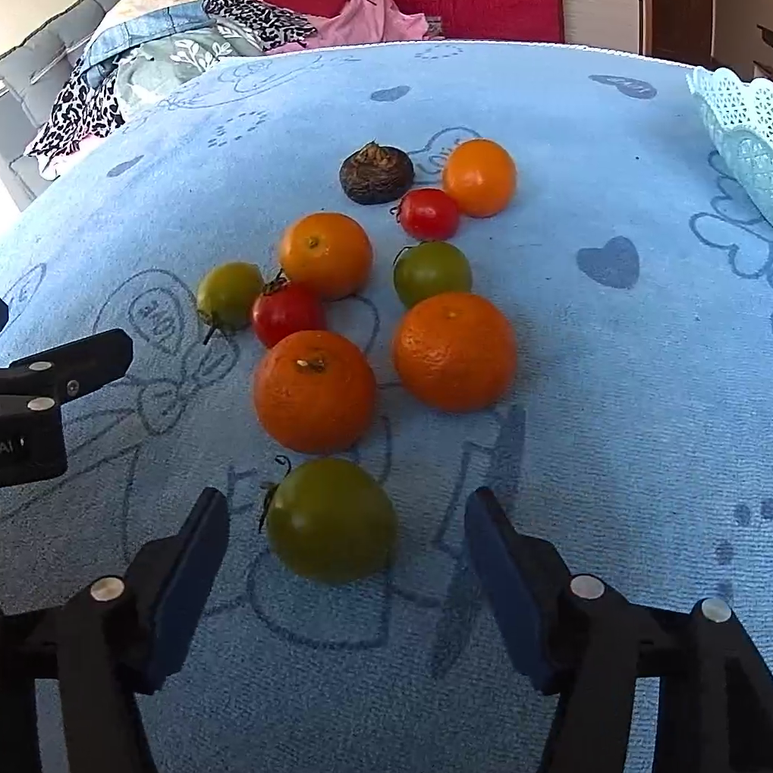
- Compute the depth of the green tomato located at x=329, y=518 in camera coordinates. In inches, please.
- That's 4.3in.
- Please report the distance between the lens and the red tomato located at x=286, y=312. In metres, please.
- Depth: 0.164m.
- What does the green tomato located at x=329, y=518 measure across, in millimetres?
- 34mm or so.
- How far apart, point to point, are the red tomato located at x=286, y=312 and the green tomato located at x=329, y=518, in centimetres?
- It comes to 8.1cm.
